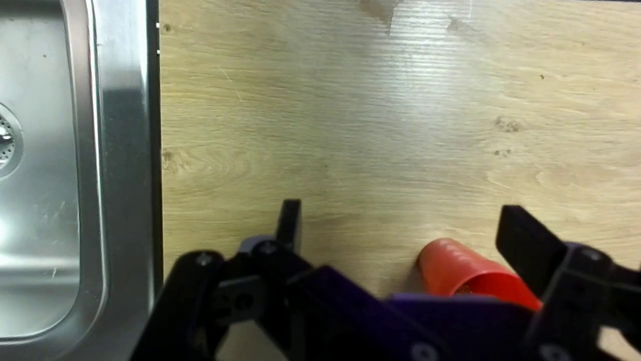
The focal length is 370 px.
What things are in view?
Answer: A metal sink with a drain, a wood-look countertop, a red cup and a black gripper.
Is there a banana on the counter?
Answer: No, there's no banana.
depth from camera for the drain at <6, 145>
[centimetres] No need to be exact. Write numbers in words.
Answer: Fifty-one centimetres
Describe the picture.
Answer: A black gripper reaches over a light wood-look surface next to a metal sink, with a red cup lying on its side near the gripper.
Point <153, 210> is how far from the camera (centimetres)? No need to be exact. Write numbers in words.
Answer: Thirty-seven centimetres
